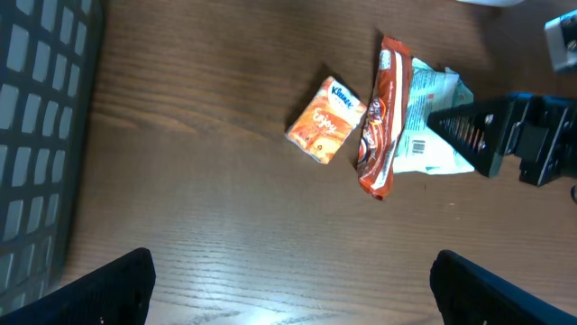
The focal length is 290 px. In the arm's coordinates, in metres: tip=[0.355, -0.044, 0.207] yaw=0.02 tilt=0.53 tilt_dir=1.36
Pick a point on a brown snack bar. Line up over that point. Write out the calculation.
Brown snack bar: at (388, 107)
Going straight down, the gripper lands at: (261, 206)
Offset right in the picture ≈ 0.125 m
Offset up in the picture ≈ 0.103 m
Picture right, in the arm's axes = (cos(yaw), sin(yaw)) = (cos(0.02), sin(0.02)) = (1.000, 0.020)
Picture up, in the arm's axes = (-sin(yaw), cos(yaw)) = (-0.020, 1.000)
Move = offset right × picture right + offset up × picture up = 0.125 × (1.000, 0.020) + 0.103 × (-0.020, 1.000) = (0.123, 0.105) m
Goal = tip + move = (0.355, -0.044) + (0.123, 0.105) = (0.478, 0.061) m
Distance to move = √(0.123² + 0.105²) = 0.162 m
Already lined up (within 0.02 m)? 0.162 ≥ 0.02, so no
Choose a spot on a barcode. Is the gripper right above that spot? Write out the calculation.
Barcode: at (417, 143)
Going straight down, the gripper lands at: (261, 206)
Offset right in the picture ≈ 0.154 m
Offset up in the picture ≈ 0.067 m
Picture right, in the arm's axes = (cos(yaw), sin(yaw)) = (cos(0.02), sin(0.02)) = (1.000, 0.020)
Picture up, in the arm's axes = (-sin(yaw), cos(yaw)) = (-0.020, 1.000)
Move = offset right × picture right + offset up × picture up = 0.154 × (1.000, 0.020) + 0.067 × (-0.020, 1.000) = (0.153, 0.070) m
Goal = tip + move = (0.355, -0.044) + (0.153, 0.070) = (0.508, 0.026) m
Distance to move = √(0.153² + 0.070²) = 0.168 m
Lined up (within 0.02 m)? 0.168 ≥ 0.02, so no
